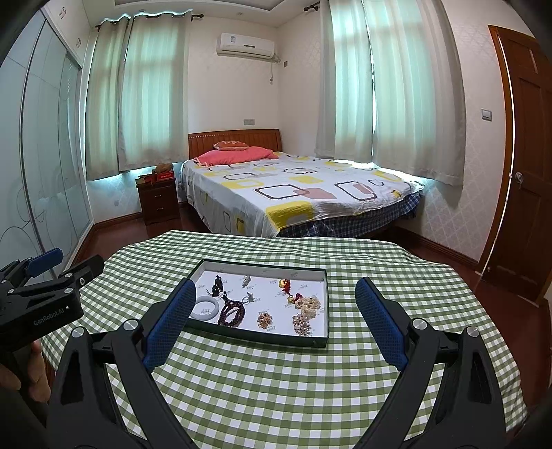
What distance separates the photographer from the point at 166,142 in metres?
2.21

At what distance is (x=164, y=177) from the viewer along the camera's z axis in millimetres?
2101

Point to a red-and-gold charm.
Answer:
(285,285)

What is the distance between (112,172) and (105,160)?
0.18 m

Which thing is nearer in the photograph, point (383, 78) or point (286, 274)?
point (286, 274)

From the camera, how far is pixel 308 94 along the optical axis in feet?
7.74

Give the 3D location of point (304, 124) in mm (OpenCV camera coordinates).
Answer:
(376, -1295, 2573)

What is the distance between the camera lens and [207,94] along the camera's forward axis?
2.35m

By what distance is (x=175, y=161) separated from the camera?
232.5 cm

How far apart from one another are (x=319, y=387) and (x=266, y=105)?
10.772ft

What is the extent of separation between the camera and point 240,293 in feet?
1.58

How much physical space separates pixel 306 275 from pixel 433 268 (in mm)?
419

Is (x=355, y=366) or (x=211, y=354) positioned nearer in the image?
(x=355, y=366)

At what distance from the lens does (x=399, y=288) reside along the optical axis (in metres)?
0.46

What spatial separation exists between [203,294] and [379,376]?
42.0 cm

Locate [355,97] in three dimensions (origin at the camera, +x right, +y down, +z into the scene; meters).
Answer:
(0.789, -1.236, 1.741)

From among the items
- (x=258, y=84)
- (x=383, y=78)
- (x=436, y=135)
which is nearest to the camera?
(x=436, y=135)

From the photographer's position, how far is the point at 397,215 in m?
1.36
